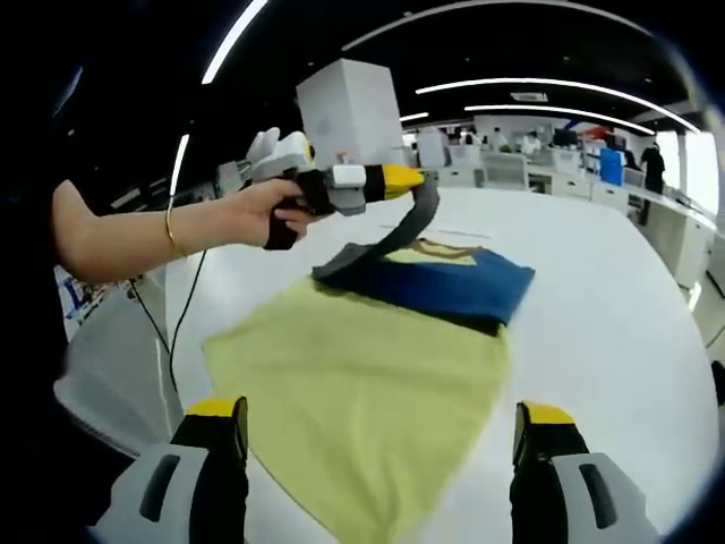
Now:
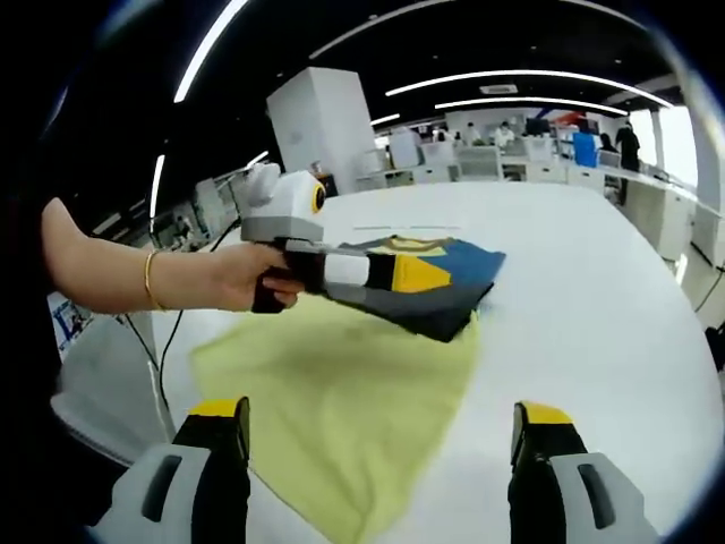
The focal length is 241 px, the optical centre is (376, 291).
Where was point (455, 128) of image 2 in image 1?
[483, 132]
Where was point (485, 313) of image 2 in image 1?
[514, 328]
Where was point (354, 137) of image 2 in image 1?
[381, 132]
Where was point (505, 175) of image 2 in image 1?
[530, 184]
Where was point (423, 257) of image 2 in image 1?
[452, 264]
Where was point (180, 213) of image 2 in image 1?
[201, 193]
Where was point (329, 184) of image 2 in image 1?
hidden
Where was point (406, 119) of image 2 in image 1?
[434, 119]
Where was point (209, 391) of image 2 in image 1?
[224, 383]
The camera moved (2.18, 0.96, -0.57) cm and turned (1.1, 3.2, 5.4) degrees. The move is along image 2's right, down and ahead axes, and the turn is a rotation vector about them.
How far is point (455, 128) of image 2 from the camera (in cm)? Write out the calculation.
Match in image 1: (483, 132)
Lens distortion: too large to triangulate
Depth by eye ≈ 537.3 cm
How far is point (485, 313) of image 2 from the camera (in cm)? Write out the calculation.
Match in image 1: (514, 328)
Lens distortion: too large to triangulate
Depth by eye ≈ 24.0 cm
